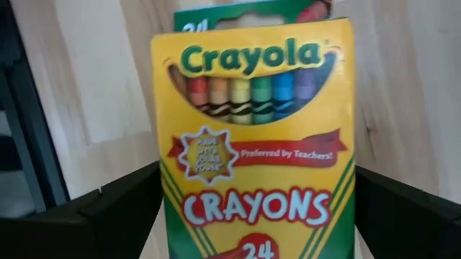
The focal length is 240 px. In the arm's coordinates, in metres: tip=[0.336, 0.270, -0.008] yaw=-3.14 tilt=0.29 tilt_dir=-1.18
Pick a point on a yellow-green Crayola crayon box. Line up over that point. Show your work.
Yellow-green Crayola crayon box: at (256, 137)
Where the gripper would land: (253, 170)
Error right in the picture ≈ 0.002 m
Error up in the picture ≈ 0.019 m
Picture right, in the arm's axes = (cos(yaw), sin(yaw)) = (cos(-3.14), sin(-3.14)) = (-1.000, -0.002)
Picture up, in the arm's axes = (-sin(yaw), cos(yaw)) = (0.002, -1.000)
Move = error right * picture right + error up * picture up = 0.002 * (-1.000, -0.002) + 0.019 * (0.002, -1.000) = (-0.002, -0.019) m
Target = tip + move = (0.336, 0.270) + (-0.002, -0.019) = (0.334, 0.251) m
Length of the move = sqrt((-0.002)^2 + (-0.019)^2) = 0.019 m
Lined up before moving (within 0.02 m)? 0.019 < 0.02, so yes
